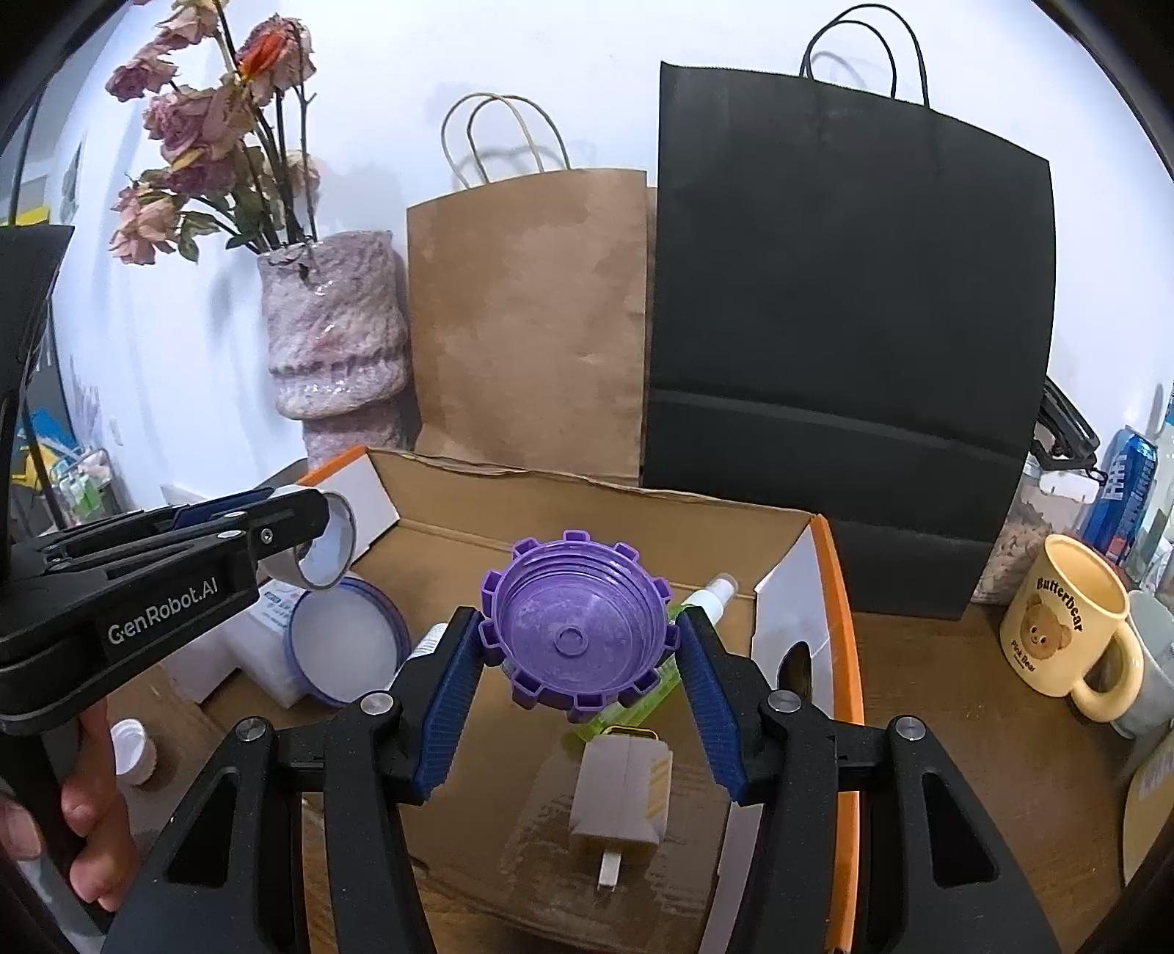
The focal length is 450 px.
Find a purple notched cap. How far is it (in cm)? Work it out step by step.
Location: (577, 624)
Endpoints: (483, 644), (666, 607)
Size in pixels = sqrt((666 - 483)^2 + (644 - 607)^2) = 187 px
True size: about 5.0 cm
Distance from the camera = focal length * true size / size in pixels = 450 * 5.0 / 187 = 12.0 cm
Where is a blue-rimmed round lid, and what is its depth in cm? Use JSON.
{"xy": [345, 650], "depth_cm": 19.1}
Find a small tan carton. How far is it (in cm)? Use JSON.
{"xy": [624, 793], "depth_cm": 12.9}
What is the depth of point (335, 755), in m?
0.06
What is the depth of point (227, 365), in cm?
49.7
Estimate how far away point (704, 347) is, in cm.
22.4
